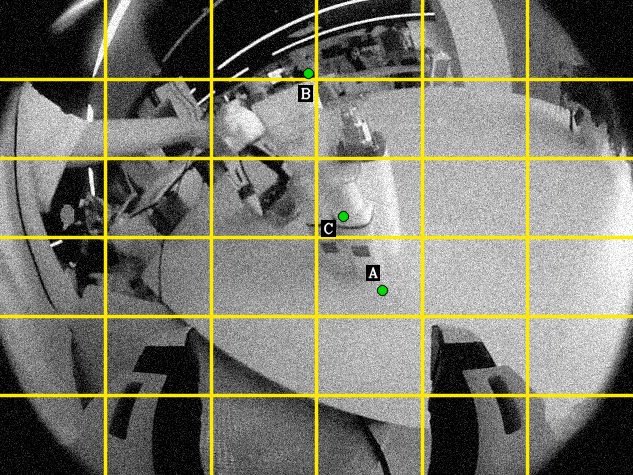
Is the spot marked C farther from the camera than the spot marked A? no
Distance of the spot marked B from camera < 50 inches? no
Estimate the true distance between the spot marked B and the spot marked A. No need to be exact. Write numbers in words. one hundred seventy-five inches
